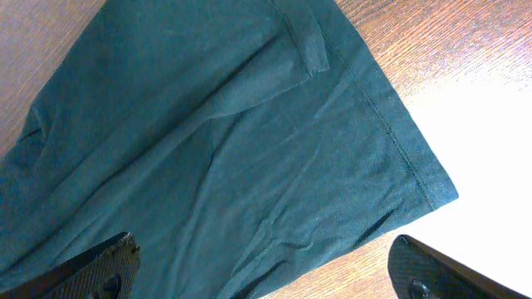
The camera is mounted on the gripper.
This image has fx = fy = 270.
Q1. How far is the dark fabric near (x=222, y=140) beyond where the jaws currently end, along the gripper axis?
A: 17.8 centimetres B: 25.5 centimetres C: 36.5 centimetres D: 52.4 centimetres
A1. A: 17.8 centimetres

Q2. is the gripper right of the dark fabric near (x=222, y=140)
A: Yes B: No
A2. A: Yes

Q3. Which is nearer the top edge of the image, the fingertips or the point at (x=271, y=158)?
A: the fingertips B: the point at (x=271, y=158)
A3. B: the point at (x=271, y=158)

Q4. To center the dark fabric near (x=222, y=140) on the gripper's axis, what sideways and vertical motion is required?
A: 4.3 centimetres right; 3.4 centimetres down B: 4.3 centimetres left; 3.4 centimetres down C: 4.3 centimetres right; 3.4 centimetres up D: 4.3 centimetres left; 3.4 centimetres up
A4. B: 4.3 centimetres left; 3.4 centimetres down

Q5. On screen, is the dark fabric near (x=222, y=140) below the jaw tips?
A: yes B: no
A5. B: no

